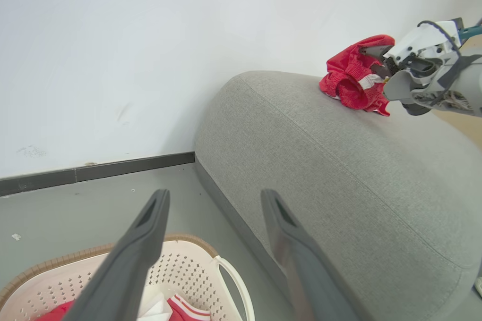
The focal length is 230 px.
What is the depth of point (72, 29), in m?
0.342
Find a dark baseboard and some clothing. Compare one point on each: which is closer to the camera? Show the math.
Dark baseboard: at (82, 173), depth: about 53.8 cm
Clothing: at (351, 84), depth: about 41.2 cm
Depths: 41.2 < 53.8
Answer: clothing
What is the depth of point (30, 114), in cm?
39.3
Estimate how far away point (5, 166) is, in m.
0.431
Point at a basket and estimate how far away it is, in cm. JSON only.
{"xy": [183, 274], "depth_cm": 40.6}
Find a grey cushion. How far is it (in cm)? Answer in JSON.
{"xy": [378, 177], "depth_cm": 32.3}
